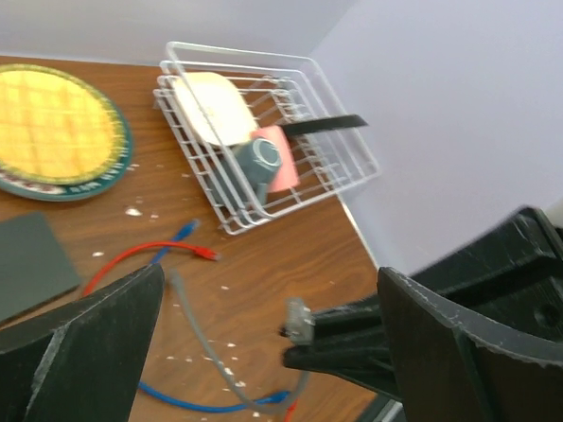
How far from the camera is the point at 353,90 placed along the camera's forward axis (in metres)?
0.84

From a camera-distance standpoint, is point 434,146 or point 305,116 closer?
point 434,146

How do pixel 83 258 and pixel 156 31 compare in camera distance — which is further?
pixel 156 31

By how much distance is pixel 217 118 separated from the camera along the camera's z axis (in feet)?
2.11

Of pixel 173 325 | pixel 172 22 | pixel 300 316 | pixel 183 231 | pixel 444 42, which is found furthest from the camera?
pixel 444 42

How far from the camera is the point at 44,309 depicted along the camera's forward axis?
411mm

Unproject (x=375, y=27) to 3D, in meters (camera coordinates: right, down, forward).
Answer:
(0.198, -0.386, 0.771)

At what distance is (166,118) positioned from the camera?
63.3cm

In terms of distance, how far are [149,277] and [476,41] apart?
735 millimetres

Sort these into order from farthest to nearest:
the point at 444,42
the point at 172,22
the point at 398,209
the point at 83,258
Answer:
the point at 398,209, the point at 444,42, the point at 172,22, the point at 83,258

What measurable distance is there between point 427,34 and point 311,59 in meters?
0.28

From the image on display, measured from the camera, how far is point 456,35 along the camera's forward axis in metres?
0.67

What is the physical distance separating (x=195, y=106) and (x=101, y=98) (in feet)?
0.44

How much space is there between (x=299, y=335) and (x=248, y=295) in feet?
1.37

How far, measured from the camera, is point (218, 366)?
1.629 ft

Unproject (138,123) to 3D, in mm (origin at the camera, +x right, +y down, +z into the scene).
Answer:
(-229, -141, 595)

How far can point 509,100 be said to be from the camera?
2.096 feet

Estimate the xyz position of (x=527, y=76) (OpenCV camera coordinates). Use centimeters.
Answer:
(41.9, -23.0, 61.4)

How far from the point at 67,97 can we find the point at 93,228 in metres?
0.19

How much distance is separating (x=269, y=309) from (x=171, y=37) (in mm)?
489

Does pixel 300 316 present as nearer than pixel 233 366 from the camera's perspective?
Yes

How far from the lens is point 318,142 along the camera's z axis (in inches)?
34.73

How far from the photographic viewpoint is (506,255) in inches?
5.89
